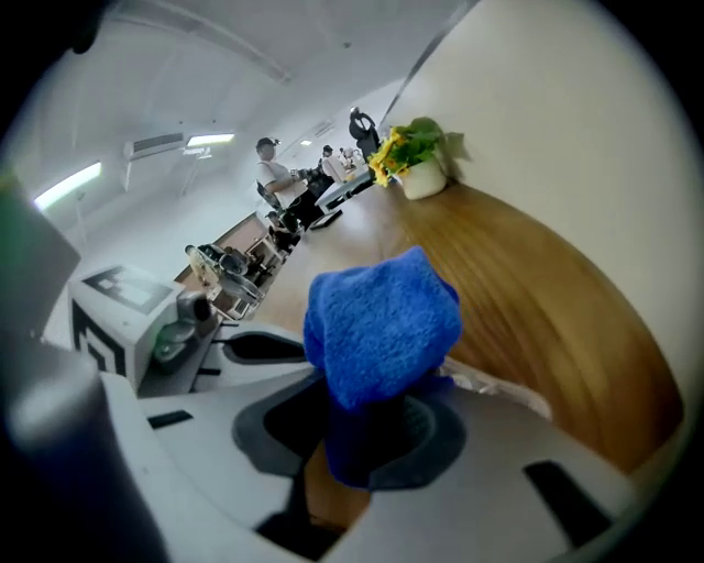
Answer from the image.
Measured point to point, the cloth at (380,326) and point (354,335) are 0.013 meters apart.
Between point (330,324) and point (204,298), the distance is 0.110 meters.
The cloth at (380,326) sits 0.076 meters from the camera.
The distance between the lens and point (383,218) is 0.400 meters.
